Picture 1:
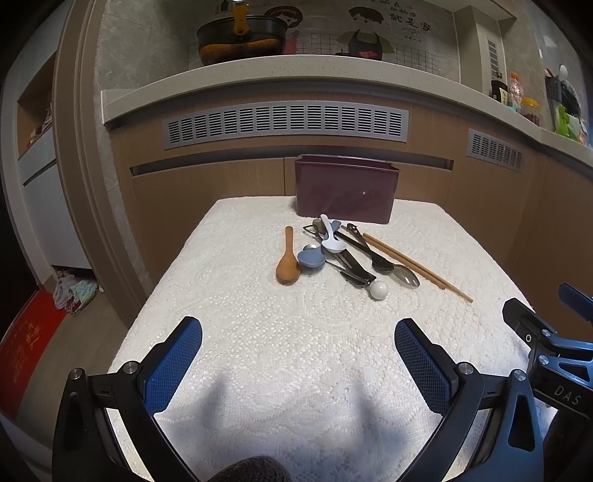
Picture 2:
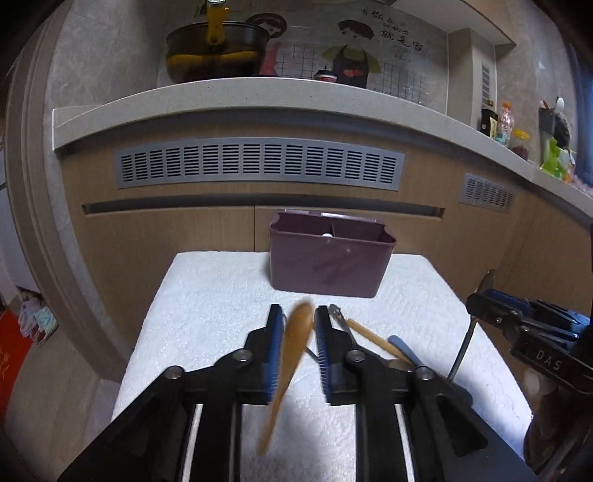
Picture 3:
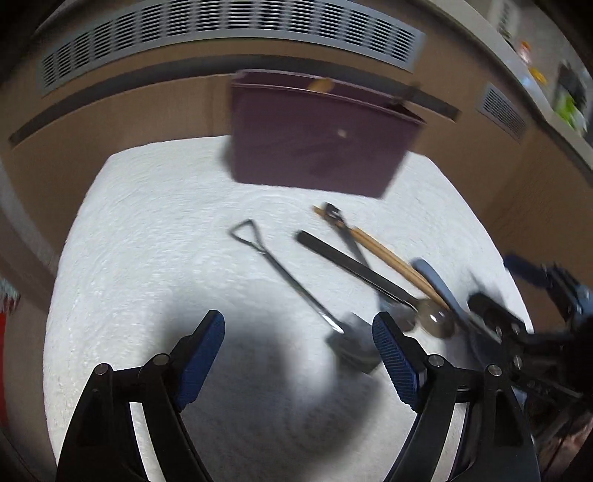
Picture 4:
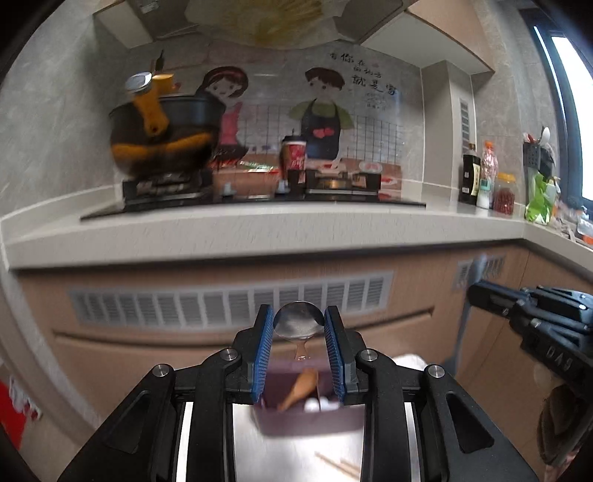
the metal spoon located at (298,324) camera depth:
13.9 cm
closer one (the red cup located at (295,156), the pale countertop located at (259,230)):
the pale countertop
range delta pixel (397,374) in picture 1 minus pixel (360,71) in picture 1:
-18.8 cm
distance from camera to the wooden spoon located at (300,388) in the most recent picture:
30.3 cm
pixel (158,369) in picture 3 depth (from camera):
6.3 cm
